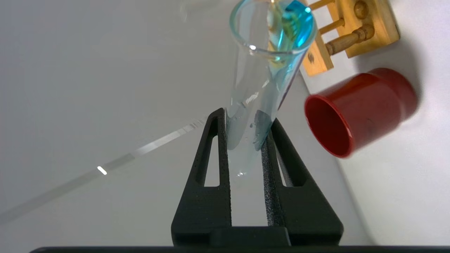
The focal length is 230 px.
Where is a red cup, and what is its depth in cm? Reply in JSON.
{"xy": [358, 108], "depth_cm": 22.8}
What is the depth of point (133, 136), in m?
0.429
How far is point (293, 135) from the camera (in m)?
0.457
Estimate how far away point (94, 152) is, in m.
0.424
